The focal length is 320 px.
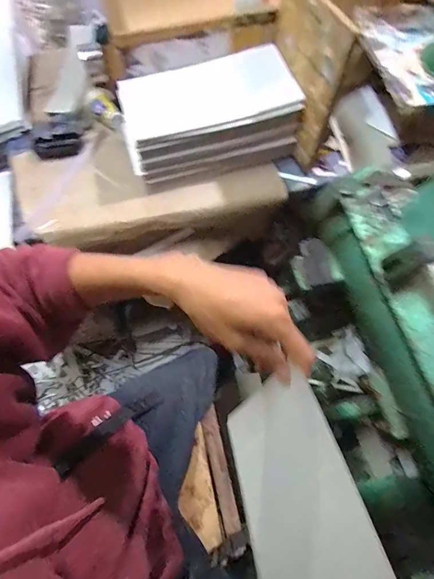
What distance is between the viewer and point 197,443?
0.590 meters

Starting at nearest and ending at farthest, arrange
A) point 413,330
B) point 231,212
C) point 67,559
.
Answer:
point 67,559
point 413,330
point 231,212

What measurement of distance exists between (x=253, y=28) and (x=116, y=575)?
955 mm

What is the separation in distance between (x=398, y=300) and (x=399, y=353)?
130 mm

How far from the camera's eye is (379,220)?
1.760ft

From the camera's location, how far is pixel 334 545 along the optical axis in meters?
0.238

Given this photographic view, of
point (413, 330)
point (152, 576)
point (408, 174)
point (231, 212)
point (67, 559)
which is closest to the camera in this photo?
point (67, 559)

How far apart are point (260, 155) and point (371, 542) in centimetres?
71.6

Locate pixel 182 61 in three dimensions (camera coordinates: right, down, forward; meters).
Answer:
(-0.076, -0.499, 0.702)

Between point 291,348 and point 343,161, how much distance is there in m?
0.675

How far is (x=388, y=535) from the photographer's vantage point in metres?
0.673

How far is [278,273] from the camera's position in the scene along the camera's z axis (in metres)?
1.013

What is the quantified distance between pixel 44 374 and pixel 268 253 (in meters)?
0.922

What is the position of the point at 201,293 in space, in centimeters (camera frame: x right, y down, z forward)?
(-1.3, 0.3, 26.6)

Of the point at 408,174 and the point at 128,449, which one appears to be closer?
the point at 128,449

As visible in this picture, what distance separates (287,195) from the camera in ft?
2.448

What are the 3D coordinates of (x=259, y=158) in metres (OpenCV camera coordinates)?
(0.098, -0.306, 0.751)

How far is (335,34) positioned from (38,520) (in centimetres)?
74.6

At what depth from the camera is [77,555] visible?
326 millimetres

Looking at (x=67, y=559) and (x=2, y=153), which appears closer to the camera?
(x=67, y=559)

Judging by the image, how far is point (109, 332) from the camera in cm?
124.8

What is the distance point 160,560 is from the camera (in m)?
0.401

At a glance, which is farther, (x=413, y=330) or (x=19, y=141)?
(x=19, y=141)
